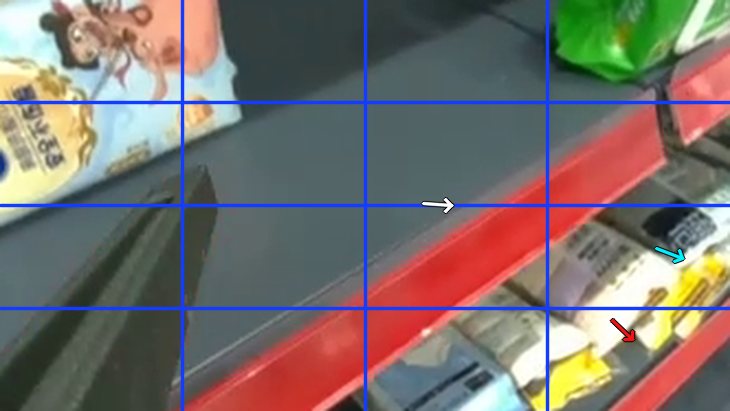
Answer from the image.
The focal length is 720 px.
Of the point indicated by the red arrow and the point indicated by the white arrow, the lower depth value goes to the point indicated by the white arrow.
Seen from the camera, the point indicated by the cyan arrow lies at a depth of 76.6 cm.
